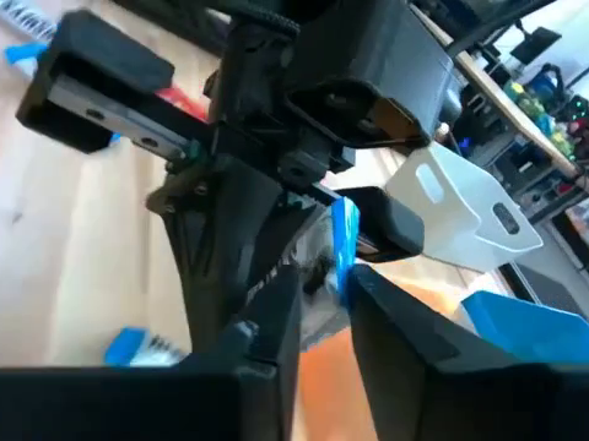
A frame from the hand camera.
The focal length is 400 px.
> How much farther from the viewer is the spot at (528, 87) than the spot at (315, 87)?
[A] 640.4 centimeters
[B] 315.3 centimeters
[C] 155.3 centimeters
B
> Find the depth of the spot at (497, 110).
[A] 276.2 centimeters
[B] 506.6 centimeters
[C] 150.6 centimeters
A
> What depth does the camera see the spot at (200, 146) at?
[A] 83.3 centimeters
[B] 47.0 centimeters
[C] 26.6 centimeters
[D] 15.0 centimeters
D
